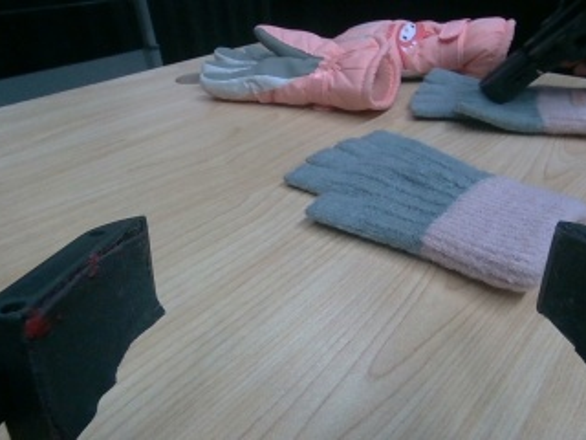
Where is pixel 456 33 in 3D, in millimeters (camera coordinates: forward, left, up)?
(380, -161, 182)

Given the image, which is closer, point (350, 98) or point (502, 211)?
point (502, 211)

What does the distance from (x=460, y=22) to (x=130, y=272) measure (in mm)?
426

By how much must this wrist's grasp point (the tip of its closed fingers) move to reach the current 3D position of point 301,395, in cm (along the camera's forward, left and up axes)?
(2.7, 1.2, -5.5)

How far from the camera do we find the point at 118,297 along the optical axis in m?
0.079

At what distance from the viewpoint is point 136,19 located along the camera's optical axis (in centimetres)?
157.9

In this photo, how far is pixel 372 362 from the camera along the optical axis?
0.483ft

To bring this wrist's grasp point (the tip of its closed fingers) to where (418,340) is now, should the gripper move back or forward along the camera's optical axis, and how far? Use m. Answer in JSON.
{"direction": "forward", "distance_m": 0.042}

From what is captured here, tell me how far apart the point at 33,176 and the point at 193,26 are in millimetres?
1550

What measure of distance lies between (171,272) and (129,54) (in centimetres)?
160.8

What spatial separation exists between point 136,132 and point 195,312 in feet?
0.742

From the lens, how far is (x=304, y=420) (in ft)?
0.430

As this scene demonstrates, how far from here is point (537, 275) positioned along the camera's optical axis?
0.154 meters

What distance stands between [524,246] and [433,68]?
287 mm

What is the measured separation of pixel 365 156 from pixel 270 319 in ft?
0.445

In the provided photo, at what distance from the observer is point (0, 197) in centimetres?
26.7

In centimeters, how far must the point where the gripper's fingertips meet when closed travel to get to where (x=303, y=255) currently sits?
8.9

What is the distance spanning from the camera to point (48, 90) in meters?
1.409

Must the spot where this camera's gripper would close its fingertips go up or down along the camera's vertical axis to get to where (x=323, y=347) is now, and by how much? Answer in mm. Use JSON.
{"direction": "down", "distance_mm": 43}

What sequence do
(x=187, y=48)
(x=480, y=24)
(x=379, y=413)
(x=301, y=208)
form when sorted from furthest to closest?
(x=187, y=48), (x=480, y=24), (x=301, y=208), (x=379, y=413)

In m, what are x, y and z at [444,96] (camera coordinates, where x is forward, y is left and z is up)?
(0.343, -0.133, 0.109)

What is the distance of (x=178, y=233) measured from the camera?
220 millimetres

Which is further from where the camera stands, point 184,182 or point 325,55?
point 325,55

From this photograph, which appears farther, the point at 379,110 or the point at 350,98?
the point at 379,110

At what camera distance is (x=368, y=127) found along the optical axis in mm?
323

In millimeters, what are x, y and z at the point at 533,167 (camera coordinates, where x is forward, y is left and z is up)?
(256, -160, 35)

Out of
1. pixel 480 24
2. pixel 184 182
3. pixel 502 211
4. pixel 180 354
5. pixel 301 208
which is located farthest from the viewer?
pixel 480 24
